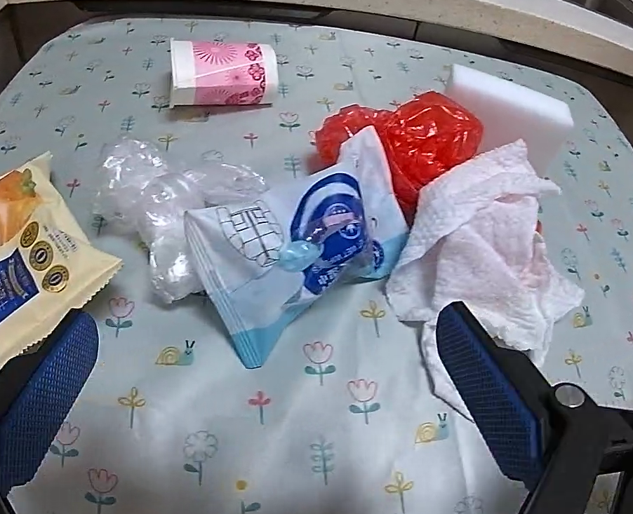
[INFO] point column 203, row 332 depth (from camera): 22.1 cm
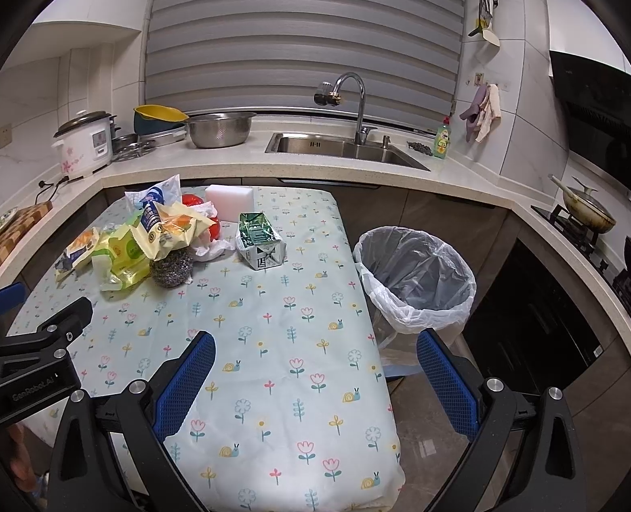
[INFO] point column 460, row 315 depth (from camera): 34.6 cm
